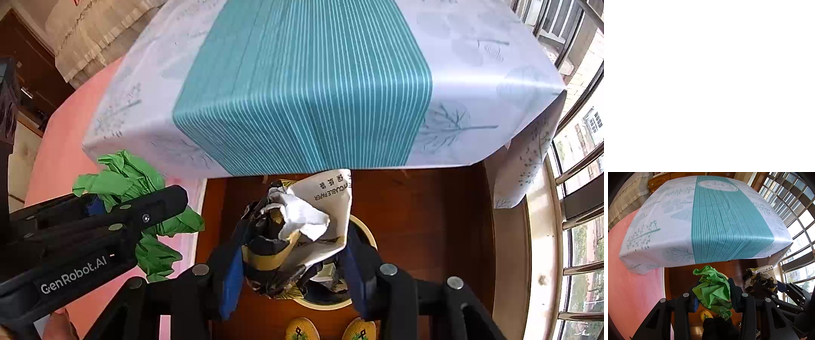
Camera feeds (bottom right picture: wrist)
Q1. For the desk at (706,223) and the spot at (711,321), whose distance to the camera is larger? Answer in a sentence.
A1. Comparing how far the desk at (706,223) and the spot at (711,321) are from the camera, the farther is the spot at (711,321).

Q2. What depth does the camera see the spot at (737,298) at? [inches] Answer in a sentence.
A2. The estimated depth of the spot at (737,298) from the camera is 2.7 inches.

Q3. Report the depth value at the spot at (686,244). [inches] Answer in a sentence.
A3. Looking through the camera, the spot at (686,244) is about 5.9 inches away.

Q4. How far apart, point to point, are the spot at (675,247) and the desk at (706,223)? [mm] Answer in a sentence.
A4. The distance from the spot at (675,247) to the desk at (706,223) is 81 millimetres.

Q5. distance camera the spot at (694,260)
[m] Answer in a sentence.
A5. From the lens, the spot at (694,260) is about 0.222 metres away.

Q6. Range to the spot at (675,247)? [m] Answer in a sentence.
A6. The range from the camera to the spot at (675,247) is 0.147 metres.

